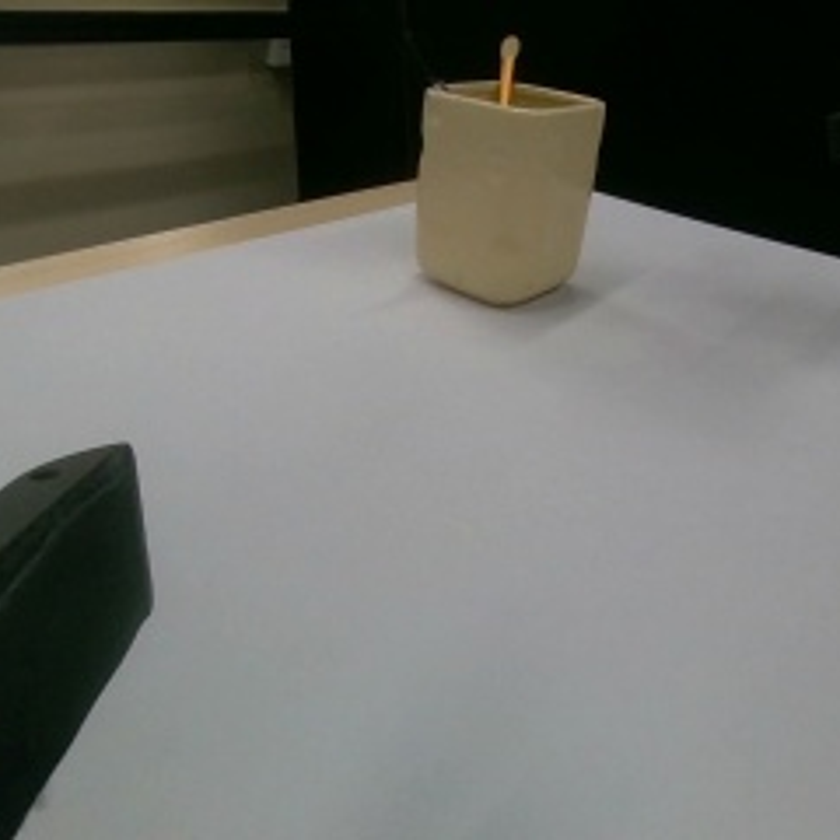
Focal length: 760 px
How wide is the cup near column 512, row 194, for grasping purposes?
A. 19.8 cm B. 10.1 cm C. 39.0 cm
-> B. 10.1 cm
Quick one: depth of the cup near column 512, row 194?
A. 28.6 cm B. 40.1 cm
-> B. 40.1 cm
